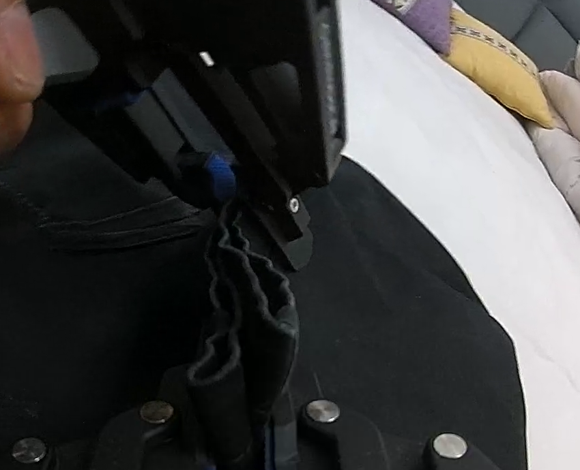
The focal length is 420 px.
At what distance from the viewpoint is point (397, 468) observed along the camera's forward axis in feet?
0.23

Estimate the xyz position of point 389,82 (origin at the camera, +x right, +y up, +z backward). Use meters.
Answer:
(0.151, 0.221, -0.578)

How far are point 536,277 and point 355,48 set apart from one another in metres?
0.42

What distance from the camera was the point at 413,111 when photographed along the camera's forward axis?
1.819 ft

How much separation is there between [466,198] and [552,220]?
0.42 m

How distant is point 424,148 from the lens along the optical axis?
48.8cm

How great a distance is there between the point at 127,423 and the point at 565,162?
130.5cm

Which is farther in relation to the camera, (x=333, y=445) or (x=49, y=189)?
(x=49, y=189)

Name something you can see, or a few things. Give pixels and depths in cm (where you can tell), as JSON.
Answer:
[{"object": "pants", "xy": [404, 316]}, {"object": "bed", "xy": [506, 227], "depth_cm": 52.1}]

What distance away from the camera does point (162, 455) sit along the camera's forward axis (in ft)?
0.23

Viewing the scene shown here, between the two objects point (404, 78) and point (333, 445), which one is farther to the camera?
point (404, 78)

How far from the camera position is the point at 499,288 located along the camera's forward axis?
15.87 inches

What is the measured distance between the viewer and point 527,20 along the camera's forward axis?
167.7 centimetres

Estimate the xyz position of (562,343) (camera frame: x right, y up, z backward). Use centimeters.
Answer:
(35.7, -13.9, -44.9)

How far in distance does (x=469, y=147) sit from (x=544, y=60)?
173.2 centimetres

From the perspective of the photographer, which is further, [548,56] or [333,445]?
[548,56]

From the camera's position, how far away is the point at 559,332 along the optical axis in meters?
0.46

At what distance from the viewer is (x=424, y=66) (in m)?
0.82
